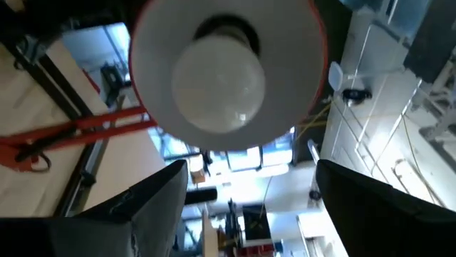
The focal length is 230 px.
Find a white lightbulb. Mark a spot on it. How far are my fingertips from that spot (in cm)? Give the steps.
Where the fingertips would meet: at (254, 168), depth ≈ 10.9 cm
White lightbulb: at (217, 86), depth ≈ 12.0 cm
Forward = object depth - fingertip depth = 12.0 - 10.9 = 1.1 cm
Right of the fingertips ≈ -1.8 cm
Down from the fingertips ≈ -4.1 cm
Total distance = √(forward² + right² + down²) = √(1.1² + (-1.8)² + (-4.1)²) = 4.6 cm
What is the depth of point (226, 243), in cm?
323.4
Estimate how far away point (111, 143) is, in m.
0.910
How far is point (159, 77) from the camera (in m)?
0.146
